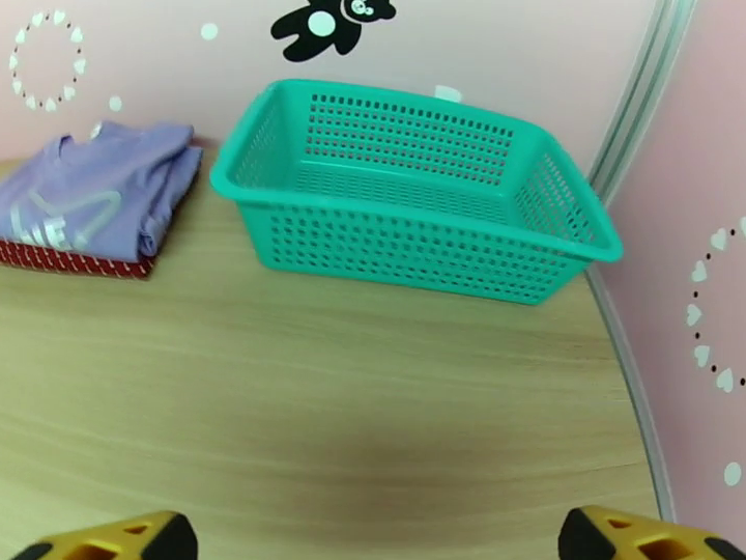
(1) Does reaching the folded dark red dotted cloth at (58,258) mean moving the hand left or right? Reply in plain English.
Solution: Measured against the claw, the folded dark red dotted cloth at (58,258) lies left.
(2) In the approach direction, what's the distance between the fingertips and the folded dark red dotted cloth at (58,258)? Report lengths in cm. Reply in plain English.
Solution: Along the tool axis, the folded dark red dotted cloth at (58,258) sits beyond the tool tip by 26.3 cm.
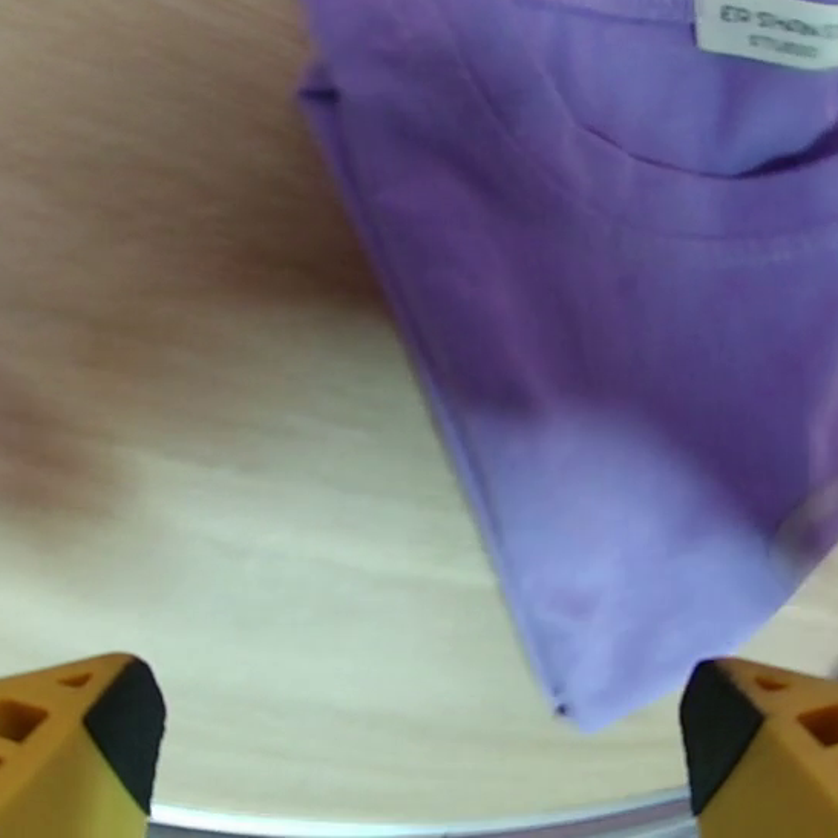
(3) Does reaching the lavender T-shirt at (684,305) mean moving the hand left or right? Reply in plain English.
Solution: Measured against the claw, the lavender T-shirt at (684,305) lies right.
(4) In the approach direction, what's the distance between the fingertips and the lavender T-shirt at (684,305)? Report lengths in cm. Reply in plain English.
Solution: Along the tool axis, the lavender T-shirt at (684,305) sits beyond the tool tip by 7.4 cm.
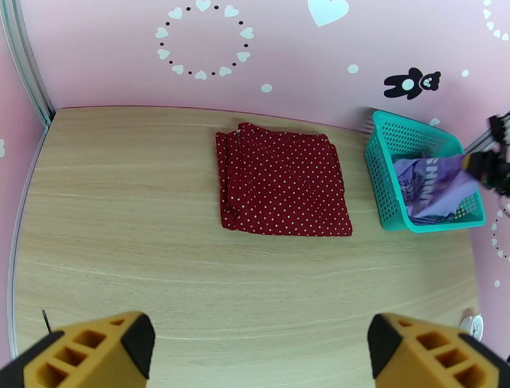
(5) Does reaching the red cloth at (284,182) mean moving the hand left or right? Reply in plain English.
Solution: Measured against the claw, the red cloth at (284,182) lies right.
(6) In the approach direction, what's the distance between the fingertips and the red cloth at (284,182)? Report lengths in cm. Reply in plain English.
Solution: Along the tool axis, the red cloth at (284,182) sits beyond the tool tip by 35.1 cm.
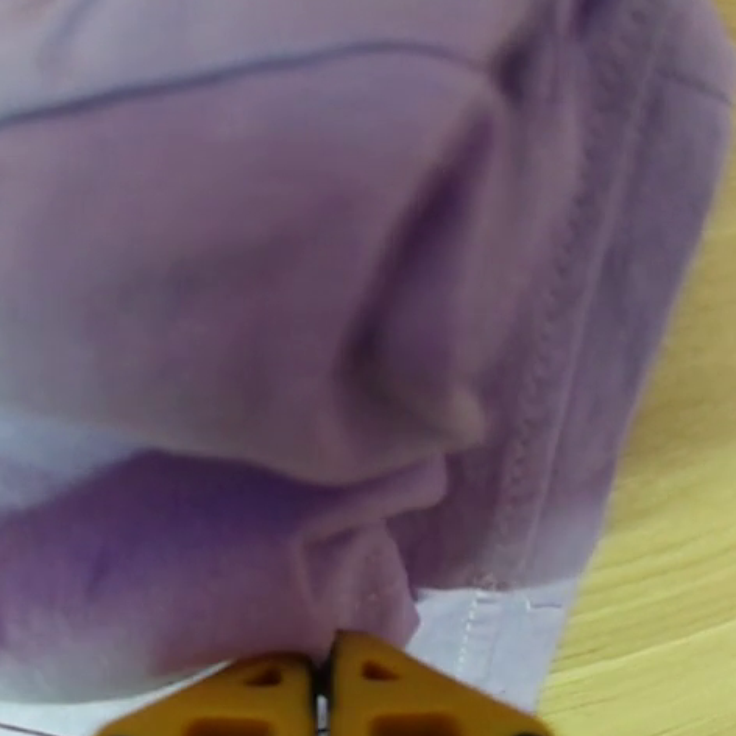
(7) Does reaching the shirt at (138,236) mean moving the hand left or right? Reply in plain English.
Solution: Measured against the claw, the shirt at (138,236) lies left.
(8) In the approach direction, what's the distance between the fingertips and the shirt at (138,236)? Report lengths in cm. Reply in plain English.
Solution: Along the tool axis, the shirt at (138,236) sits beyond the tool tip by 1.7 cm.
